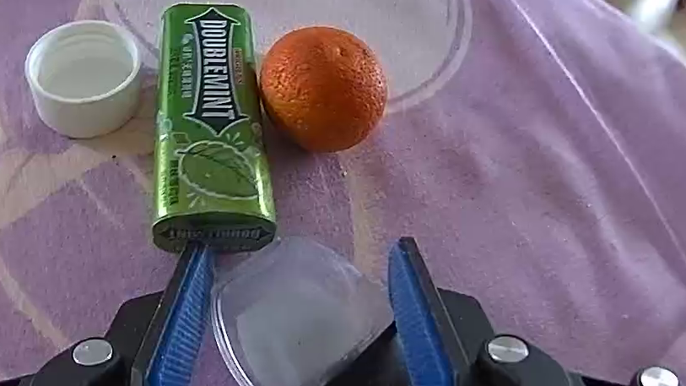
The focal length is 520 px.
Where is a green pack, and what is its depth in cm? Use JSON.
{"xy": [212, 174], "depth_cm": 12.4}
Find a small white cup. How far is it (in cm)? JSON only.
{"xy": [81, 67], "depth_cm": 15.3}
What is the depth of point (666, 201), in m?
0.175
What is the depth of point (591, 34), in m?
0.232
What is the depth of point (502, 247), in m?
0.150
